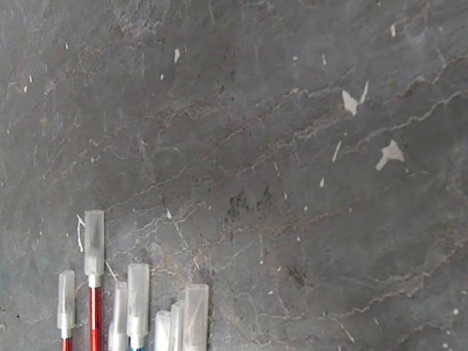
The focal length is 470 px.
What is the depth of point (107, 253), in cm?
31.1
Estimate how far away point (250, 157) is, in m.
0.210
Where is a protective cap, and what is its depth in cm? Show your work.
Location: (93, 222)
Edges: (93, 210), (93, 287)
Apparent size = 287 - 210 = 77 px
True size ≈ 4.8 cm
Depth = focal length · true size / apparent size = 470 · 4.8 / 77 = 29.3 cm
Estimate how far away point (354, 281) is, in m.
0.178
